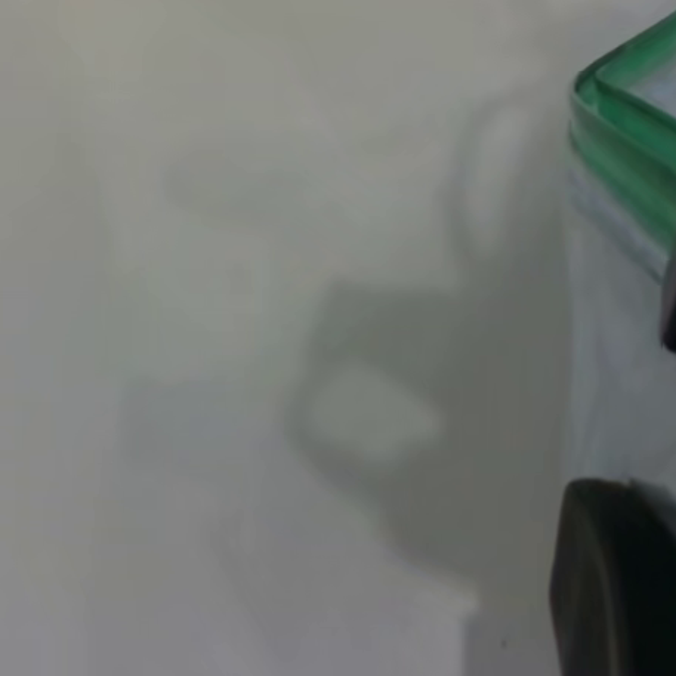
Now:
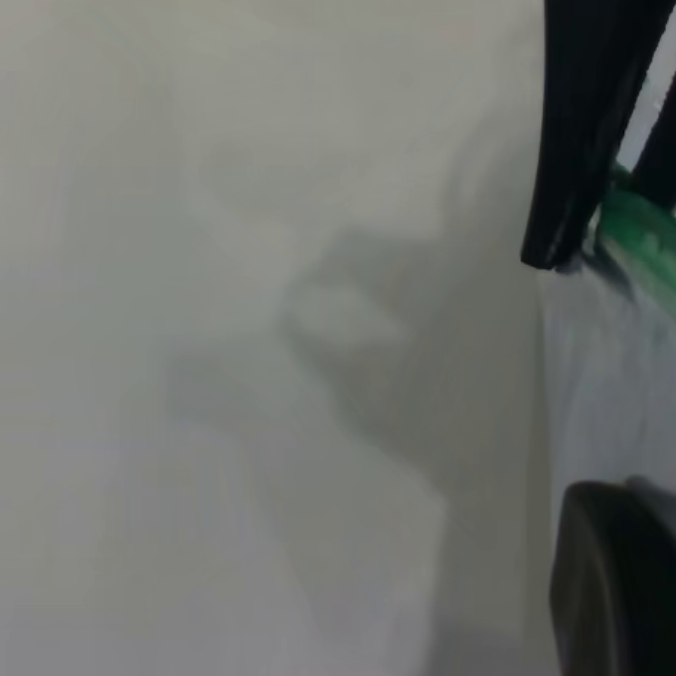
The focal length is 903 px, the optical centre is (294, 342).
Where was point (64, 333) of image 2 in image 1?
out of view
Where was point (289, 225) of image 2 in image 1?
[200, 244]
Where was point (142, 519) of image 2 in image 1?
[53, 619]
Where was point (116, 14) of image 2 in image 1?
out of view
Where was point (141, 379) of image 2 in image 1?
[40, 446]
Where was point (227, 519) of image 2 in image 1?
[153, 608]
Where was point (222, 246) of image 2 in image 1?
[124, 276]
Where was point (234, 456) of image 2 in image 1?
[157, 528]
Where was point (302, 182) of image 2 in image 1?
[211, 192]
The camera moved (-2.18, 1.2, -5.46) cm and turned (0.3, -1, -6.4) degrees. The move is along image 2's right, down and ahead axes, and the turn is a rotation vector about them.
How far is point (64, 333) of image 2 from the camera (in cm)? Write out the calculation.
Same point in image 1: out of view, so can't triangulate
Estimated depth ≈ 37.2 cm
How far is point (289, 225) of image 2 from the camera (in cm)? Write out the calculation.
Same point in image 1: (200, 244)
Lens distortion: small
Without the rotation = (200, 244) rotated by (-0.3, 1, 6.4) degrees = (227, 240)
Parallax in x = 227 - 289 = -62 px
Pixels from centre = 227 - 294 = -67 px
Depth = (focal length · move right - pixels from centre · move ahead) / parallax = (903 · (-2.18) - (-67) · (-5.46)) / (-62) = (-1968.54 - 365.82) / (-62) = -2334.36 / (-62) = 37.7 cm
